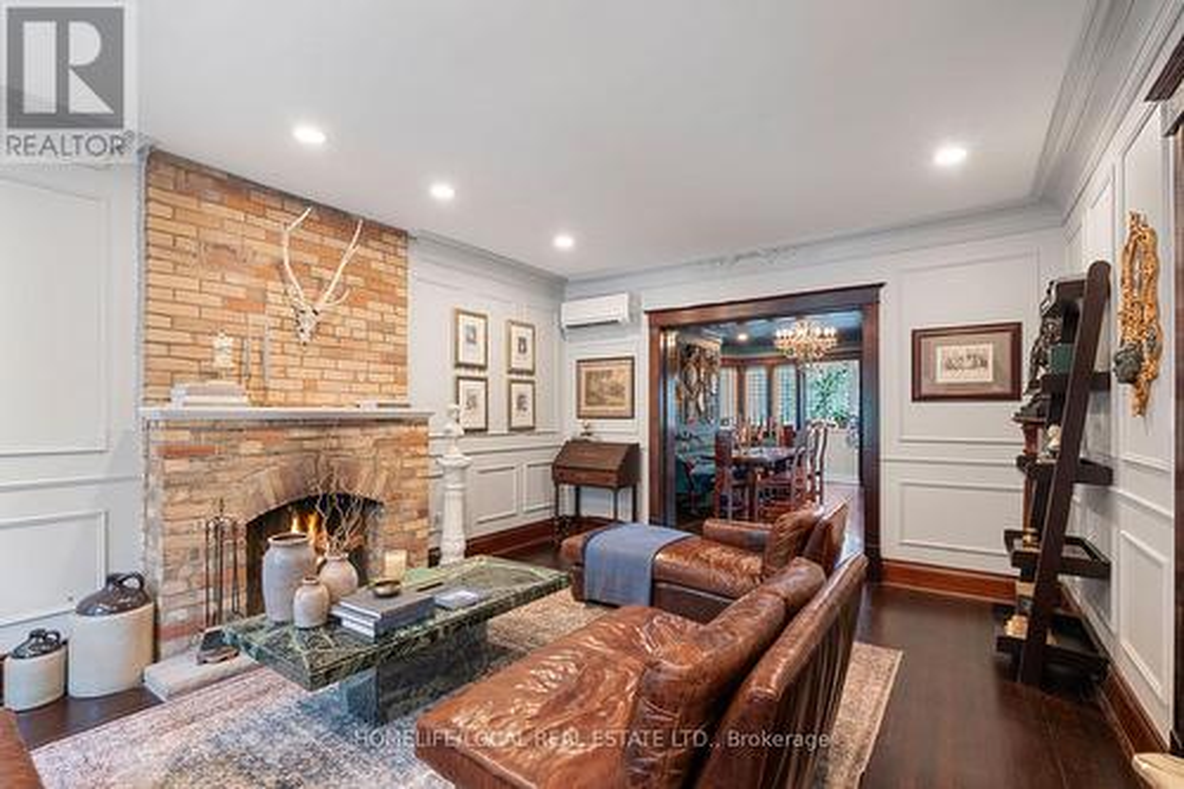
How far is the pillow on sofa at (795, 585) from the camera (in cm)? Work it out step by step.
Opposite edges: (826, 574), (786, 615)
True size ≈ 18.8 cm
Size in pixels = √((826 - 786)² + (615 - 574)²) = 57 px
Focal length ≈ 550 px
Depth = focal length · true size / size in pixels = 550 · 18.8 / 57 = 181.4 cm
